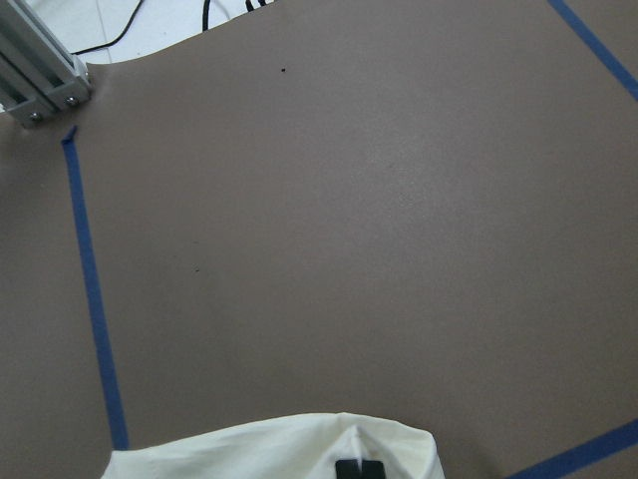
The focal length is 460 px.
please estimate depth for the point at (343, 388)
26.8cm
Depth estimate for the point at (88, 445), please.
28.0cm
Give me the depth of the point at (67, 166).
37.1cm
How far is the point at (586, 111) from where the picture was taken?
31.4cm
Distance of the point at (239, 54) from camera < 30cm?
no
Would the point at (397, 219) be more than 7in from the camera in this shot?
yes
